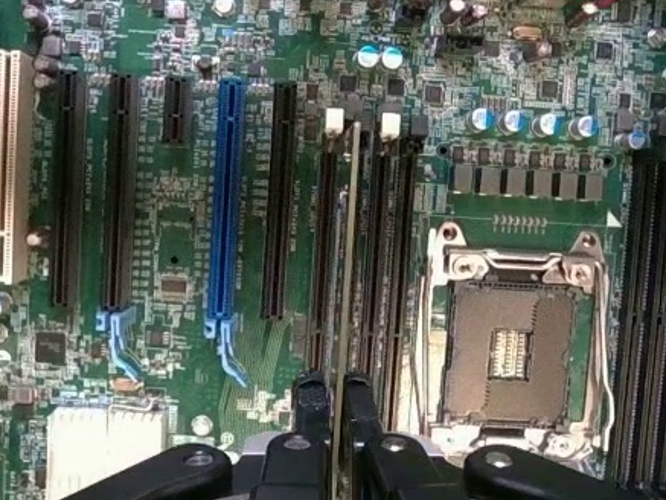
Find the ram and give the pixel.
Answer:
(345, 237)

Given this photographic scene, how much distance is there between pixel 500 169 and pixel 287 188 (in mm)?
83

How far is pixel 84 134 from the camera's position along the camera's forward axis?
21.8cm

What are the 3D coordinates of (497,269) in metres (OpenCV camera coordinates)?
(0.064, 0.007, 0.242)

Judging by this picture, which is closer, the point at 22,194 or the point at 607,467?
the point at 22,194

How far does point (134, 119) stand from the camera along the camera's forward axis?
0.714 ft

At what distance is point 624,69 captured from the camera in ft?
0.80

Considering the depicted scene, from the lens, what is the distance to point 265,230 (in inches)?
9.11

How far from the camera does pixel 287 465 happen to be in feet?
0.34

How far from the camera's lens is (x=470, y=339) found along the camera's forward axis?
244mm

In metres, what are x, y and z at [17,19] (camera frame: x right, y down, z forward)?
(-0.121, -0.088, 0.216)

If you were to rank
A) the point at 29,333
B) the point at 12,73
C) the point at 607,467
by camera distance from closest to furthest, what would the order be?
1. the point at 12,73
2. the point at 29,333
3. the point at 607,467

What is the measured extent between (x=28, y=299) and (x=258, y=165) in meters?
0.10

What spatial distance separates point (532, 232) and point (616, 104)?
0.06 meters

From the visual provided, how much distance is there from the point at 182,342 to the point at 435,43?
0.15 metres

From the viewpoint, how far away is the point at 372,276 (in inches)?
9.33

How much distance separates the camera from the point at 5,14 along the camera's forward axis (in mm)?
216

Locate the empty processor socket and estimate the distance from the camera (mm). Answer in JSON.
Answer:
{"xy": [509, 349], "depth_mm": 247}

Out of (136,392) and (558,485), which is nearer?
(558,485)
